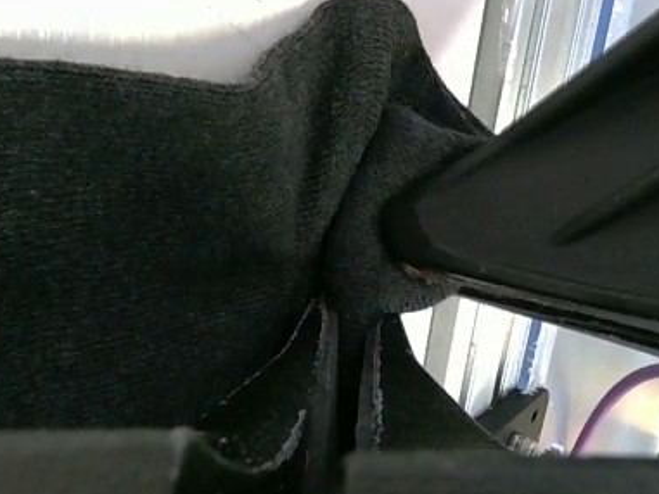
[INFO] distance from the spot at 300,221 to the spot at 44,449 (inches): 3.9
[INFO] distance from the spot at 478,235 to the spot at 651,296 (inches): 1.3
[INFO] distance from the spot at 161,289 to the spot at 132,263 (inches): 0.3
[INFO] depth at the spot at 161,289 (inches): 4.4
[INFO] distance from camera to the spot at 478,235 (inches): 5.0
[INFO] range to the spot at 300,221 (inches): 5.2
